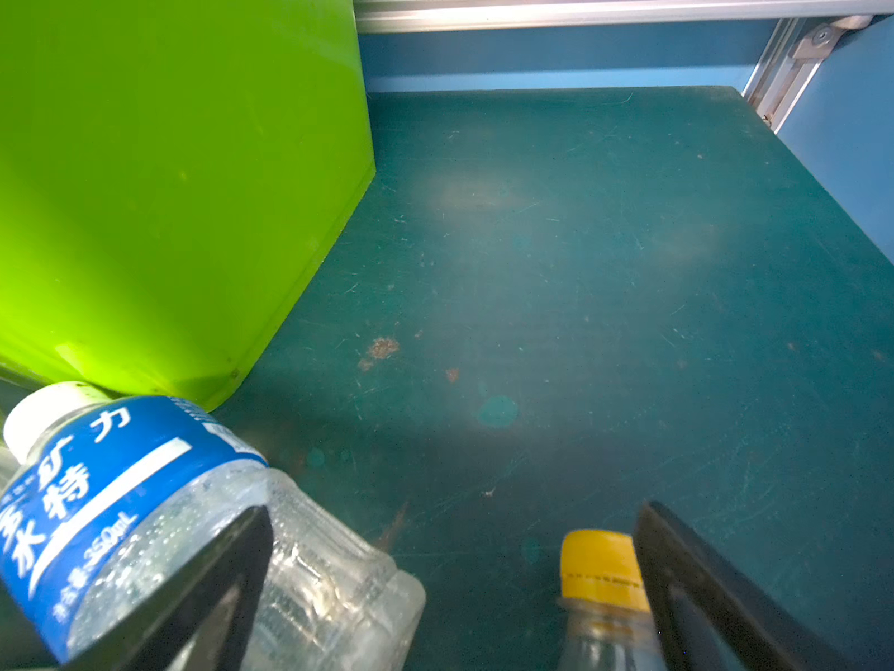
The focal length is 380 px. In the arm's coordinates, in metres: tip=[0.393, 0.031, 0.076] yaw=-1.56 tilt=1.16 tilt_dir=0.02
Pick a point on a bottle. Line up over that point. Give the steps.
Bottle: at (138, 478)
Spot straight below the gripper: (447, 566)
Error right in the image ≈ -0.085 m
Error up in the image ≈ 0.012 m
Image right, in the arm's axes = (cos(yaw), sin(yaw)) = (cos(-1.56), sin(-1.56)) = (0.011, -1.000)
Image up, in the arm's axes = (-sin(yaw), cos(yaw)) = (1.000, 0.011)
Move = error right * image right + error up * image up = -0.085 * (0.011, -1.000) + 0.012 * (1.000, 0.011) = (0.011, 0.085) m
Target = tip + move = (0.393, 0.031) + (0.011, 0.085) = (0.404, 0.116) m
Length of the move = sqrt(0.011^2 + 0.085^2) = 0.086 m
Lined up already (within 0.02 m)? 0.086 >= 0.02, so no
